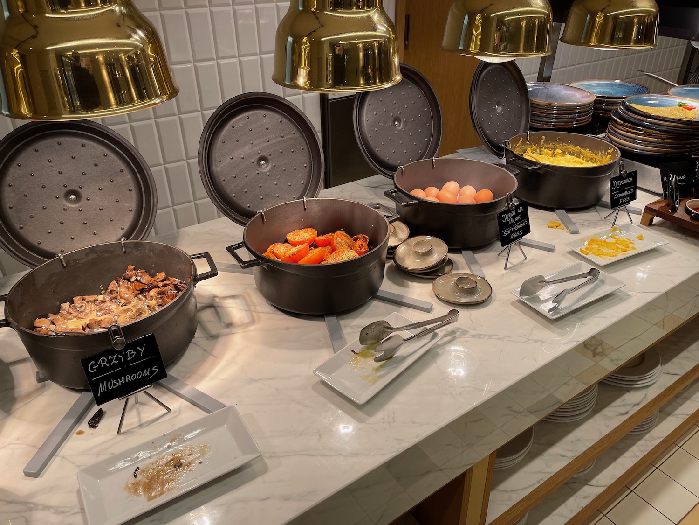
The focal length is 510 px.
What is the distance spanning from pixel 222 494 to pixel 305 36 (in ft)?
2.47

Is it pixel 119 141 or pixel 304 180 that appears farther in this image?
pixel 304 180

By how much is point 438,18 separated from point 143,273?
2313 millimetres

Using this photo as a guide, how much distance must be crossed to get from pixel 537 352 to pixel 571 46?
3.10m

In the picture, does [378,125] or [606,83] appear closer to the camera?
[378,125]

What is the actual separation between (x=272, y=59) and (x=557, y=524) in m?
2.09

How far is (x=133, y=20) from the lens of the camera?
24.0 inches

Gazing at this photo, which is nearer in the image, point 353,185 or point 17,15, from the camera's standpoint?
point 17,15

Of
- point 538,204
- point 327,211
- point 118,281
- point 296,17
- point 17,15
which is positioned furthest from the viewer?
point 538,204

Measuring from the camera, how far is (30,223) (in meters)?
1.25

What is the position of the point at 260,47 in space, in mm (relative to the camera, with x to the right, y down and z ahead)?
(-381, -922, 2199)

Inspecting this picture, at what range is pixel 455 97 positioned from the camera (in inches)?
125

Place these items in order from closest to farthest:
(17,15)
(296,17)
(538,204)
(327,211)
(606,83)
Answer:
1. (17,15)
2. (296,17)
3. (327,211)
4. (538,204)
5. (606,83)

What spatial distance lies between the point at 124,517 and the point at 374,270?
688 mm

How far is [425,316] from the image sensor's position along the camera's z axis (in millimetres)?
1243

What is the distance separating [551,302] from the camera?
1.29m

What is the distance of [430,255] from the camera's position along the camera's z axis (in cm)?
138

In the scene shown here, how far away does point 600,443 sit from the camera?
1.53 meters

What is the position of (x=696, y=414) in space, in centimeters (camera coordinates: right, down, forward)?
(128, 56, 189)

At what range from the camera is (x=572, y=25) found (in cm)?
135

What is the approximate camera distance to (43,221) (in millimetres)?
1268

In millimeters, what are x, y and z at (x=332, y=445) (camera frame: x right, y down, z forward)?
(-32, 333, 933)

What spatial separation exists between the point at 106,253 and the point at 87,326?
0.23 meters
